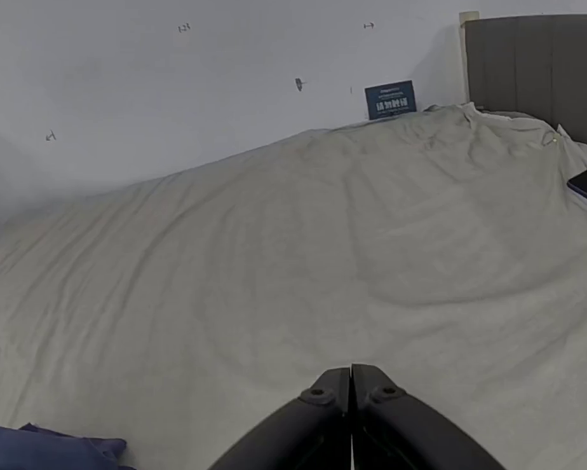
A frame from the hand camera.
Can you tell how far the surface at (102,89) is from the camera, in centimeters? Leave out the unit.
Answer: 112.9
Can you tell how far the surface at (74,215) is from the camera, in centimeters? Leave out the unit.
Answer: 107.6
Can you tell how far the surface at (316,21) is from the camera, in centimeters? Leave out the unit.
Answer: 105.6
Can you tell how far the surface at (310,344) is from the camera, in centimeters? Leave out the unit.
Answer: 39.8
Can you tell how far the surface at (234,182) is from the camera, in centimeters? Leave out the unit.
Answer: 91.9
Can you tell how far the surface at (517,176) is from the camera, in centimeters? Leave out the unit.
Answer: 56.3
